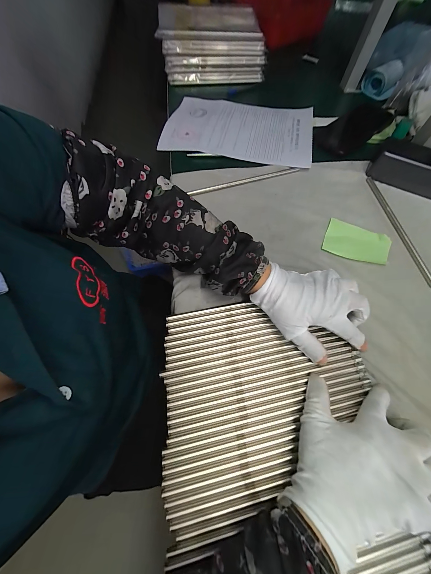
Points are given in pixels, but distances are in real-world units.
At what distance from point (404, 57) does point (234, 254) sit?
84.1 cm

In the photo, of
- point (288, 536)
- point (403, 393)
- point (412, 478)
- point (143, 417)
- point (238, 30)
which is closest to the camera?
point (288, 536)

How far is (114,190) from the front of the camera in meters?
0.21

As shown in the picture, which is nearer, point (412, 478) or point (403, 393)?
point (412, 478)

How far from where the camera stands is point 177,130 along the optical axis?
47.3 centimetres

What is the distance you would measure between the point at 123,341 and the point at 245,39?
0.76 m

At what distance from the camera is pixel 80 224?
0.702 feet

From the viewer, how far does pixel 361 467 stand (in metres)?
0.18

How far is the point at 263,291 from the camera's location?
9.85 inches

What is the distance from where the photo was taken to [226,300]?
0.972ft

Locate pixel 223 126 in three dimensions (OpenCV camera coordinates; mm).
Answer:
(16, -332, 465)

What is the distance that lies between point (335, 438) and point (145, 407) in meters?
0.30

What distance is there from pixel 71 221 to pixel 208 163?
320 mm

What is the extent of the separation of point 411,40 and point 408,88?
0.19 m

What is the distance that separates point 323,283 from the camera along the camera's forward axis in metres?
0.27

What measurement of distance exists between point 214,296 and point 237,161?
11.00 inches

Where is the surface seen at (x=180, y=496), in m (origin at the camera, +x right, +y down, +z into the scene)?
(-0.032, 0.191, 0.205)

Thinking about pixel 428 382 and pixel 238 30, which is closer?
pixel 428 382

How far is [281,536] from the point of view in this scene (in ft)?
0.51

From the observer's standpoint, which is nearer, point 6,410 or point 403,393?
point 6,410

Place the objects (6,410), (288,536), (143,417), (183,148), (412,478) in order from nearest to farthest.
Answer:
(6,410) → (288,536) → (412,478) → (143,417) → (183,148)

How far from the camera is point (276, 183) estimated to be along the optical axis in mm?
406

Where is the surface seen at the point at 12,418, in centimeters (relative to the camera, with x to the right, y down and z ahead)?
(-12.0, 7.7, 13.3)
